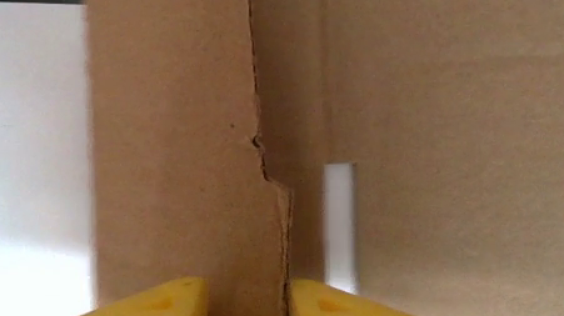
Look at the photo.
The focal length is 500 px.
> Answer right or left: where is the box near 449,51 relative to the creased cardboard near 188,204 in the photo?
Right.
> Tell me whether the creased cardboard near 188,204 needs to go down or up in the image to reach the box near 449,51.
Up.
